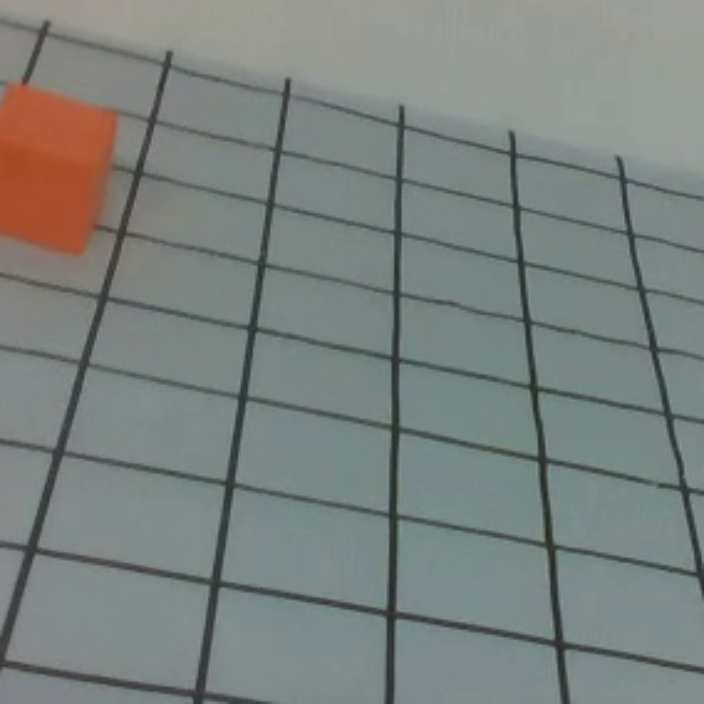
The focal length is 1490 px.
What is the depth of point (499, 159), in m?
0.60
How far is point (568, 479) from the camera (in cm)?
46.8
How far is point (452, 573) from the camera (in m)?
0.42
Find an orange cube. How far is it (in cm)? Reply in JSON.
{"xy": [45, 154], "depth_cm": 46.0}
